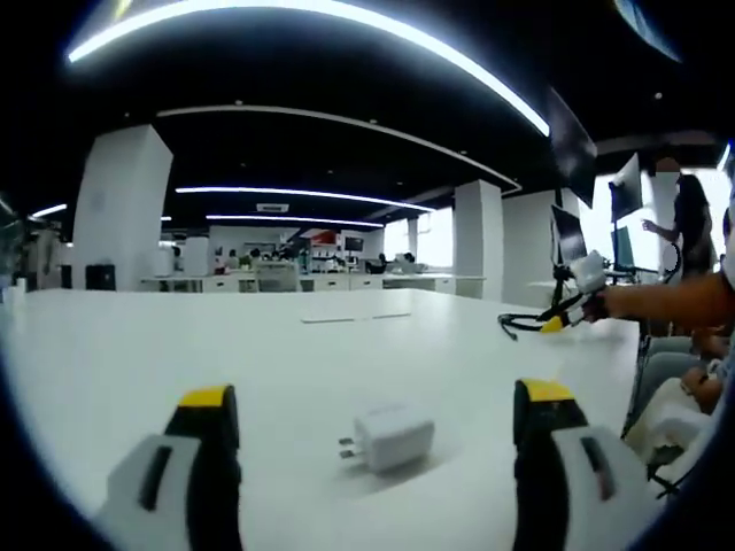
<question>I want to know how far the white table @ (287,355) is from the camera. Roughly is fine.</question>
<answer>1 ft</answer>
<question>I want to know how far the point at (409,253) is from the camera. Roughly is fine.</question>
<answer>19 ft</answer>
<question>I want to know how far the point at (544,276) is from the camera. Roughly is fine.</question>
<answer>14 ft</answer>
